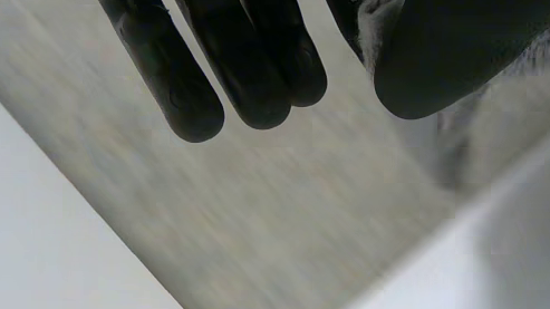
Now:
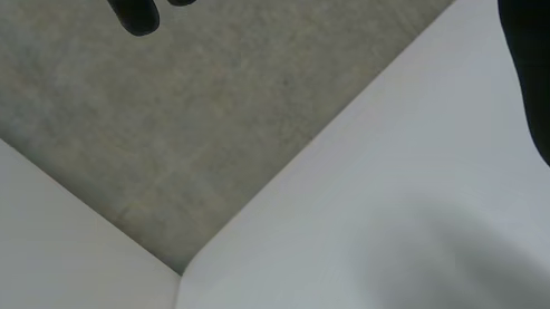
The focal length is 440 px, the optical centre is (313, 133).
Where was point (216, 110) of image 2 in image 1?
[324, 193]
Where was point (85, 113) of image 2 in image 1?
[180, 182]
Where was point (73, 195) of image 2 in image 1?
[153, 276]
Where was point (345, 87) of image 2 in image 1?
[476, 177]
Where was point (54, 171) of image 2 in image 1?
[137, 245]
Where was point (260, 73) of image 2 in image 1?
[378, 153]
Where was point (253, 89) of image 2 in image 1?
[369, 172]
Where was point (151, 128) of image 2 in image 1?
[249, 207]
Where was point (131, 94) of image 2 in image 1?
[232, 165]
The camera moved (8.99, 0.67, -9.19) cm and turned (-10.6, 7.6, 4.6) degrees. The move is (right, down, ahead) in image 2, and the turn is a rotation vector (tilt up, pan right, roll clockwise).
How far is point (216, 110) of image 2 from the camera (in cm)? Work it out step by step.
In image 1: (324, 193)
Lens distortion: small
With the camera's turn undone = (324, 193) rotated by (10.6, -7.6, -4.6) degrees = (267, 113)
Parallax in x = 267 − 216 = 51 px
Pixels from centre = 267 − 313 = -46 px
Depth = (focal length × move right − pixels from centre × move ahead) / parallax = (440 × 8.99 − (-46) × (-9.19)) / 51 = (3955.6 − 422.74) / 51 = 3532.86 / 51 = 69.3 cm
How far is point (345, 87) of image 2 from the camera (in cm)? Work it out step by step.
In image 1: (476, 177)
Lens distortion: small
With the camera's turn undone = (476, 177) rotated by (10.6, -7.6, -4.6) degrees = (412, 85)
Parallax in x = 412 − 345 = 67 px
Pixels from centre = 412 − 313 = 99 px
Depth = (focal length × move right − pixels from centre × move ahead) / parallax = (440 × 8.99 − 99 × (-9.19)) / 67 = (3955.6 − (-909.81)) / 67 = 4865.41 / 67 = 72.6 cm
